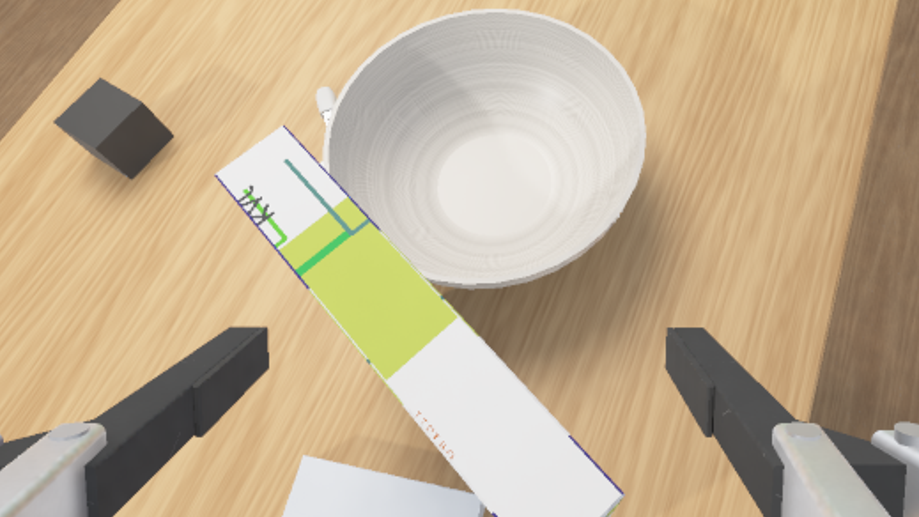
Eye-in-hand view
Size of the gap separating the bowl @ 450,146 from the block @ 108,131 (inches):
6in
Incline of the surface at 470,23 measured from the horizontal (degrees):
79°
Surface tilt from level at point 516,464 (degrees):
0°
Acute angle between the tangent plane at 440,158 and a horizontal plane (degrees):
10°
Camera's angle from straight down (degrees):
24°
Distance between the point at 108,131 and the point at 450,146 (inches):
9in
